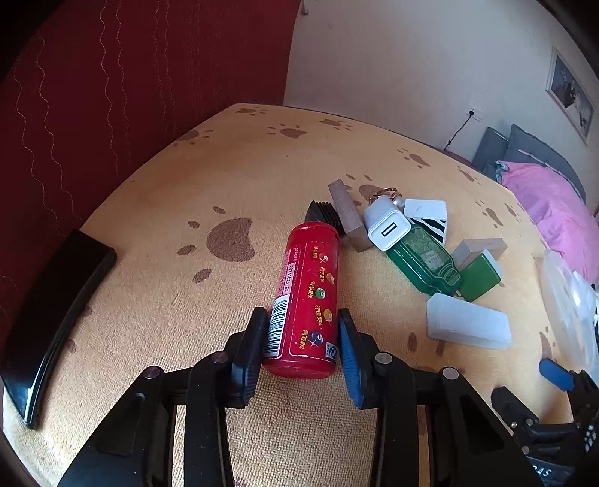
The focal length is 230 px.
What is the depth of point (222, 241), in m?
0.161
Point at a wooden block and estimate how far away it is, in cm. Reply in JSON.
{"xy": [352, 222], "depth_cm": 15.8}
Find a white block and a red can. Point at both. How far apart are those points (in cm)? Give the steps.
White block: at (454, 320), depth ≈ 12.9 cm
Red can: at (300, 349), depth ≈ 9.1 cm
Gap in the image plane ≈ 10.6 cm
Depth gap = 12.9 - 9.1 = 3.8 cm
Total distance = sqrt(gap in the image plane^2 + depth gap^2) = sqrt(10.6^2 + 3.8^2) = 11.3 cm
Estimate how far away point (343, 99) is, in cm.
128.7
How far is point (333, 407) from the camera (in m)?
0.101
